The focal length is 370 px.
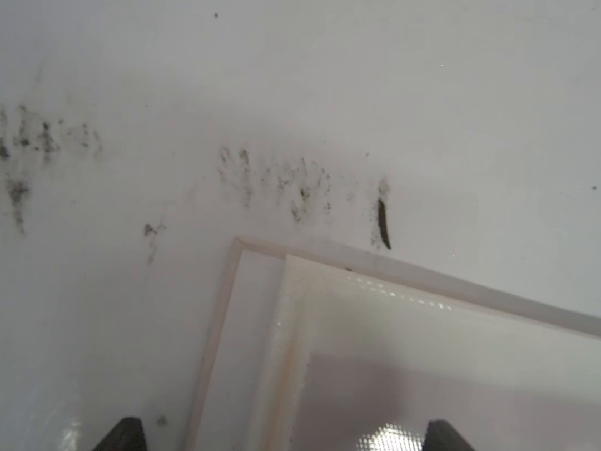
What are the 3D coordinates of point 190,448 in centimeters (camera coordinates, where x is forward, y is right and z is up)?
(10.0, -3.0, -5.7)

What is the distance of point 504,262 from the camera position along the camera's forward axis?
124mm

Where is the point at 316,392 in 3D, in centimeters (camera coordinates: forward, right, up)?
(10.8, 0.4, -4.6)

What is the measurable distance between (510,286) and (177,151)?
0.367 feet

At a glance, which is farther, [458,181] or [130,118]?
[458,181]

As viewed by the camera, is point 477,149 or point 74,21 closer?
point 74,21

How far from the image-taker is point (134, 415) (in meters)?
0.098

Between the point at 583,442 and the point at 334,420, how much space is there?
0.283 ft

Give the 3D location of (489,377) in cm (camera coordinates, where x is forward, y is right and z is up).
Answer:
(12.1, 6.1, -4.6)

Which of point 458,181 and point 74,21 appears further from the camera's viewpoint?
point 458,181

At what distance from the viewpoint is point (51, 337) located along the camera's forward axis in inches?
3.69

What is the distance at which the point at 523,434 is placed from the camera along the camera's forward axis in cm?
12.1

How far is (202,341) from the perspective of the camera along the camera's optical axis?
0.102m

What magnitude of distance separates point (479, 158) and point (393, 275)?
0.046m

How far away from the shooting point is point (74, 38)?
0.314 feet

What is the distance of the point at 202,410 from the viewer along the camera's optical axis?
10.1 centimetres

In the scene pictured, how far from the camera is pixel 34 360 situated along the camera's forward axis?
0.304 feet

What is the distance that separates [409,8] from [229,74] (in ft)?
0.196

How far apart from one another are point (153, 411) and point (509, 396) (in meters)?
0.110

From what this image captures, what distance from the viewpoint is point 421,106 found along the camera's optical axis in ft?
0.387

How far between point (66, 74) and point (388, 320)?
109mm
